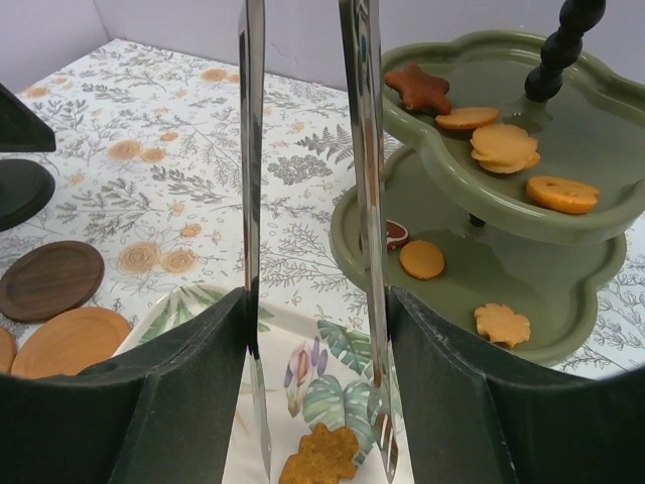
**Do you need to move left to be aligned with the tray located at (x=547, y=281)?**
No.

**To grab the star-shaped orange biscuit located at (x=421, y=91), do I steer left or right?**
It's right for the star-shaped orange biscuit located at (x=421, y=91).

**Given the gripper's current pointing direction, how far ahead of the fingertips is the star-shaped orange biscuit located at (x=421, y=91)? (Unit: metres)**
That'd be 0.177 m.

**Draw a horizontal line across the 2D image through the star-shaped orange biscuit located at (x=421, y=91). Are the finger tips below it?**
Yes.

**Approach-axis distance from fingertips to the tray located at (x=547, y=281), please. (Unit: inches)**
The tray located at (x=547, y=281): 4.9 in.

